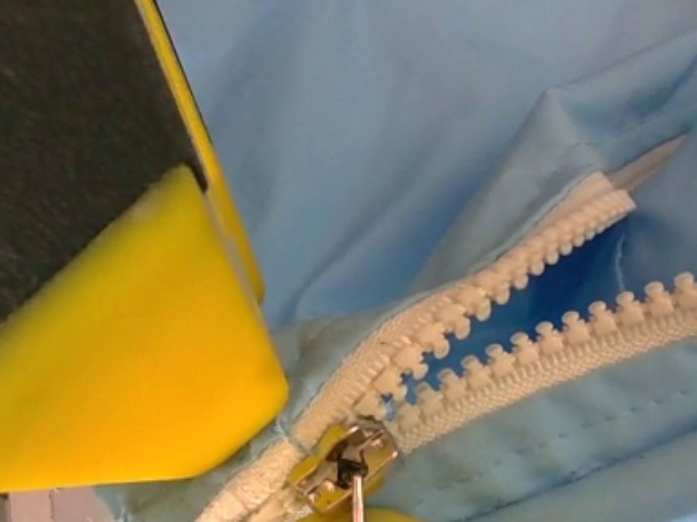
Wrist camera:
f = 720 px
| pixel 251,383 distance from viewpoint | 75 mm |
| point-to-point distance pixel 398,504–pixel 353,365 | 23 mm |
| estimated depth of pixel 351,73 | 221 mm |
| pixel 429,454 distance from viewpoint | 98 mm |
